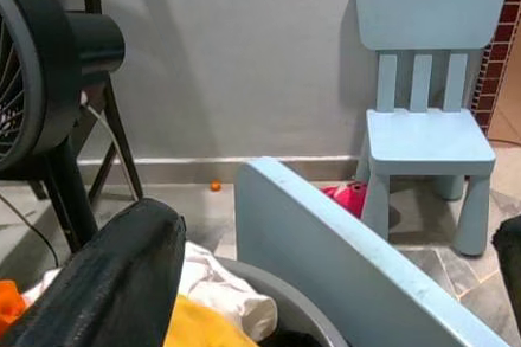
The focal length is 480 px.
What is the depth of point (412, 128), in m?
1.263
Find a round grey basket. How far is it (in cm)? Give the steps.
Location: (317, 332)
Edge pixels: (283, 330), (311, 302)
Apparent size = √((311 − 283)² + (330 − 302)²) = 40 px
Physical size ≈ 3.4 cm
Depth = focal length × physical size / apparent size = 480 × 3.4 / 40 = 40.8 cm
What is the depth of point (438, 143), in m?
1.193
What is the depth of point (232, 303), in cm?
36.0
